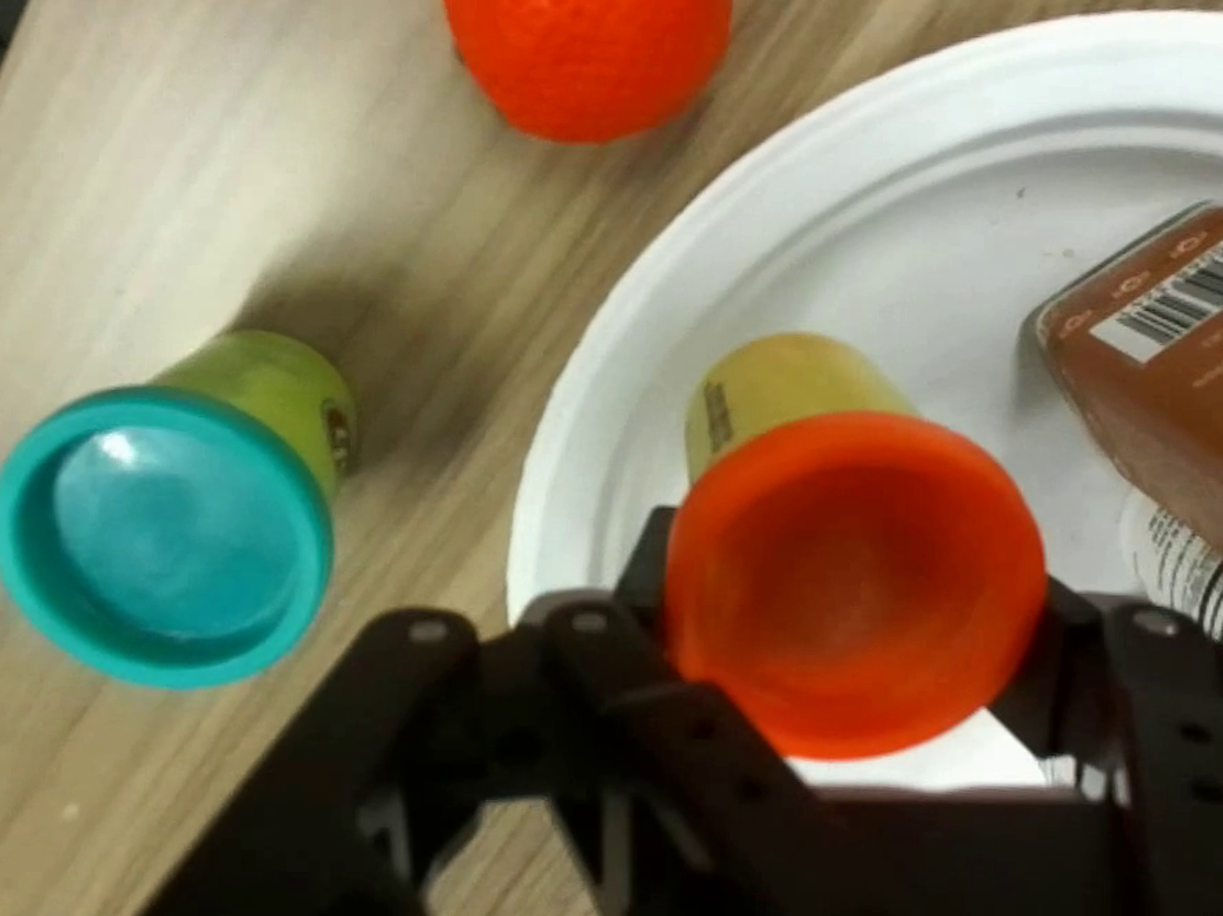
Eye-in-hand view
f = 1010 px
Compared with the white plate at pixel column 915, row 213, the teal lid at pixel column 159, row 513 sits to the left in the photo.
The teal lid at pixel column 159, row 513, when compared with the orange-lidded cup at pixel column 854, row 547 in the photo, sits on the left.
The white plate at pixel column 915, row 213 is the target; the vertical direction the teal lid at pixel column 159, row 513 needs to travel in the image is up.
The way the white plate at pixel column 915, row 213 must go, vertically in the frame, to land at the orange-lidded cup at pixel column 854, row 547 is down.
